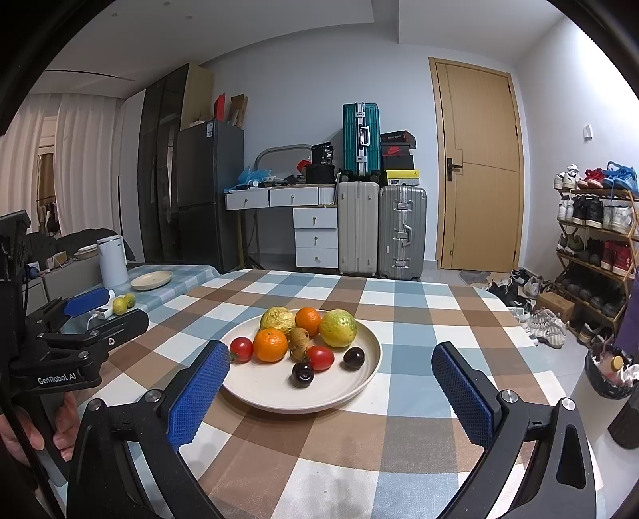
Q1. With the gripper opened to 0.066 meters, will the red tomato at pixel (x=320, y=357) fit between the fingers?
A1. Yep

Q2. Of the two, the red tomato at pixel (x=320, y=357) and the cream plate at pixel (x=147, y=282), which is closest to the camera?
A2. The red tomato

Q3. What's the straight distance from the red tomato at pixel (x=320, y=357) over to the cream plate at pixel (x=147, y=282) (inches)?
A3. Approximately 38.1 inches

